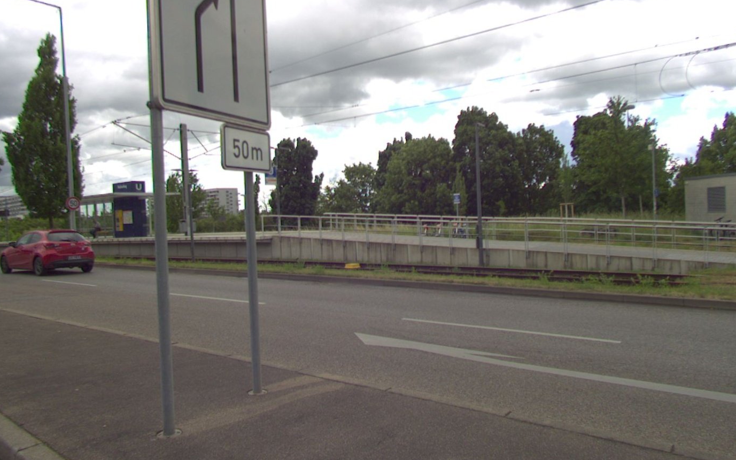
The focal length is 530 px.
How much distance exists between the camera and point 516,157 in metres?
44.4

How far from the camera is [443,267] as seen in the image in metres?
17.6

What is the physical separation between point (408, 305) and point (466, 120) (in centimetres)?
3870

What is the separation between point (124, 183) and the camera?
1335 inches

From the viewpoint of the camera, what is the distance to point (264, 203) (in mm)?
63831

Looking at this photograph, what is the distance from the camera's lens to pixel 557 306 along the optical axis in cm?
904

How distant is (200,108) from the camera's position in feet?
11.9

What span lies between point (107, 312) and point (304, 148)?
160ft

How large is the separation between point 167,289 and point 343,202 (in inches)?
1171

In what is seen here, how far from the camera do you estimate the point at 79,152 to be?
26.5 m

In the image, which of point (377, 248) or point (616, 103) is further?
point (616, 103)

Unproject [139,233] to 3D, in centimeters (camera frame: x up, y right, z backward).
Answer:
(-21, -1478, -3393)

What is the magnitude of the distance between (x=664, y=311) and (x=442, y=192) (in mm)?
33748

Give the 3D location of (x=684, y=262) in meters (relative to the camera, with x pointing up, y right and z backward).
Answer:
(-0.84, 8.60, -14.89)

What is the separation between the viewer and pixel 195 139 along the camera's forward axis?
31.2 meters

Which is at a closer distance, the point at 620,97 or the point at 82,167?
the point at 82,167

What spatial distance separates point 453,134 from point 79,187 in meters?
31.6

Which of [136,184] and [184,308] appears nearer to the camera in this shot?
[184,308]

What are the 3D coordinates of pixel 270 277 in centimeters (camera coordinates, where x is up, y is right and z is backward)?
(-126, -266, -1445)

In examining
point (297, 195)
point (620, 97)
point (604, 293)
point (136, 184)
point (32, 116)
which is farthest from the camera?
point (297, 195)

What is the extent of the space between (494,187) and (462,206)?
5.03m

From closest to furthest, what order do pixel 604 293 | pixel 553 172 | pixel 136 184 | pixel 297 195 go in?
pixel 604 293 → pixel 136 184 → pixel 553 172 → pixel 297 195

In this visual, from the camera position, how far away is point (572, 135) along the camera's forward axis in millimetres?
45090
